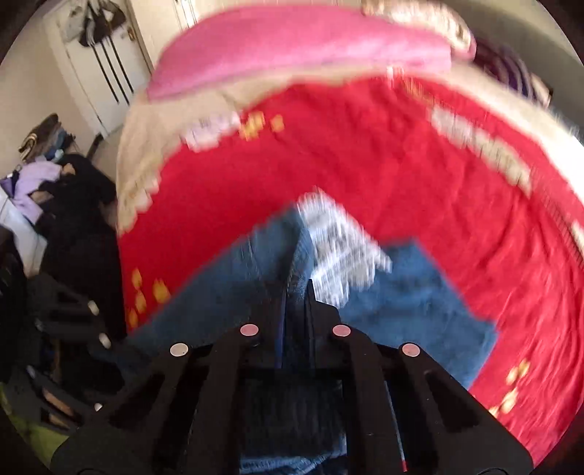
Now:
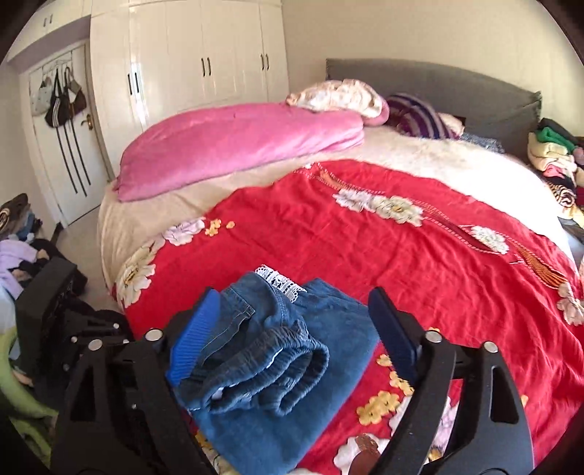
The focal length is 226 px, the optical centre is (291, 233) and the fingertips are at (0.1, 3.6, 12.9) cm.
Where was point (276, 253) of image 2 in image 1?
[343, 172]
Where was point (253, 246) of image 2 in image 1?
[308, 155]
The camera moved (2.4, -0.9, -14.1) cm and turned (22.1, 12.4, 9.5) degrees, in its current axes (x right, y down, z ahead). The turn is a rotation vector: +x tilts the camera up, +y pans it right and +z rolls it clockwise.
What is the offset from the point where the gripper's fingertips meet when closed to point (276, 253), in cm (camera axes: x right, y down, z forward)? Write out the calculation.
In image 1: (343, 172)
Lens distortion: too large to triangulate
Estimated depth ≈ 36.4 cm
Right of the camera = (x − centre x) × depth ÷ focal length = (276 − 291) × 36.4 ÷ 226 = -2.4 cm
Down from the camera = (y − centre y) × depth ÷ focal length = (253 − 233) × 36.4 ÷ 226 = 3.2 cm
From the fingertips = (right, down, depth) − fingertips = (-2.4, 3.2, 36.4) − (0.1, 3.6, 12.9) = (-2.5, -0.4, 23.5) cm
Between the fingers? no
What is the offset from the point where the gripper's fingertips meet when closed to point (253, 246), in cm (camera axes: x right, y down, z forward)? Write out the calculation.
In image 1: (308, 155)
Lens distortion: small
With the camera's turn undone = (308, 155) rotated by (-22.1, -12.4, -9.5) degrees = (253, 247)
Disparity in y = 247 − 246 = 1 px, too small to triangulate
Estimated depth ≈ 38.8 cm
Right of the camera = (x − centre x) × depth ÷ focal length = (253 − 291) × 38.8 ÷ 226 = -6.5 cm
Down from the camera = (y − centre y) × depth ÷ focal length = (246 − 233) × 38.8 ÷ 226 = 2.2 cm
From the fingertips = (right, down, depth) − fingertips = (-6.5, 2.2, 38.8) − (0.1, 3.6, 12.9) = (-6.6, -1.4, 25.9) cm
Between the fingers? no
